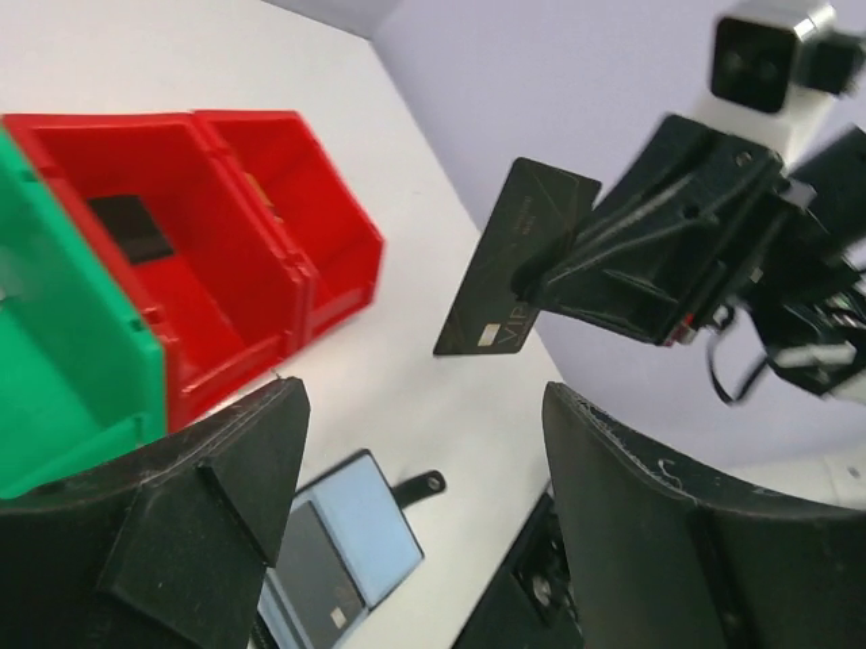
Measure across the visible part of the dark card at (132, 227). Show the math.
True size ≈ 5.0 cm
Edge pixels: (111, 196), (155, 259)
Size in the image = √((155 - 111)² + (259 - 196)²) = 77 px
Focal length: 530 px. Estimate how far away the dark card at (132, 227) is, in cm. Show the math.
Depth = focal length × true size / size in the image = 530 × 5.0 / 77 = 34.4 cm
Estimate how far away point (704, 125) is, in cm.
23.8
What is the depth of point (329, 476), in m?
0.404
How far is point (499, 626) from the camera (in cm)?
47.8
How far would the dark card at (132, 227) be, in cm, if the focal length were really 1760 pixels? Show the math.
Depth = focal length × true size / size in the image = 1760 × 5.0 / 77 = 114.3 cm
